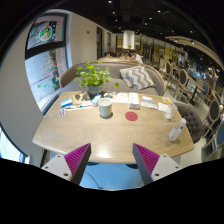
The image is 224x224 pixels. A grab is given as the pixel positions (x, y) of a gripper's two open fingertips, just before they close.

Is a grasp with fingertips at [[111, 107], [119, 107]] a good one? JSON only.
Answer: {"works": false, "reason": "finger_hits_object"}

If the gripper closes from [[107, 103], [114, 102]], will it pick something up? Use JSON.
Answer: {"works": false, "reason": "finger_hits_object"}

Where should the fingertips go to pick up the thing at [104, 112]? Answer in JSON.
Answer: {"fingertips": [[97, 107], [112, 108]]}

